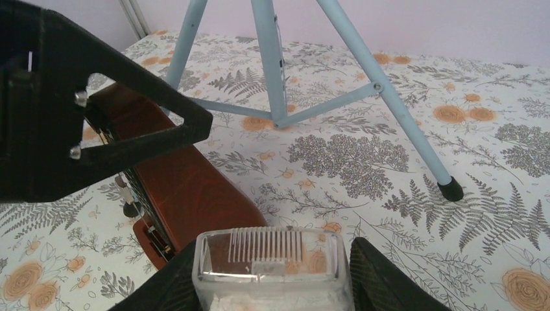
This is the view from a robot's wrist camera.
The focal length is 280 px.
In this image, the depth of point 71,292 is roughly 0.288 m.
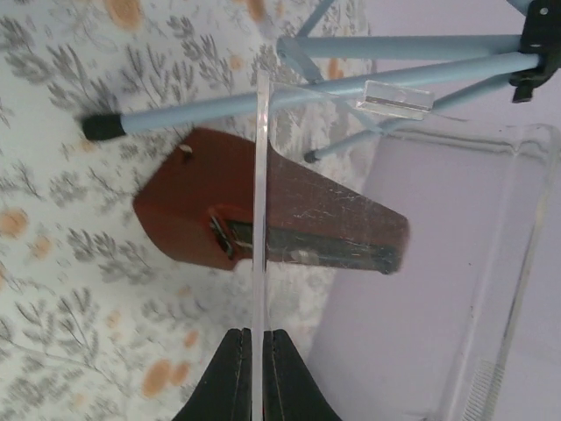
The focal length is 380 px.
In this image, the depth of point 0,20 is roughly 0.188 m.
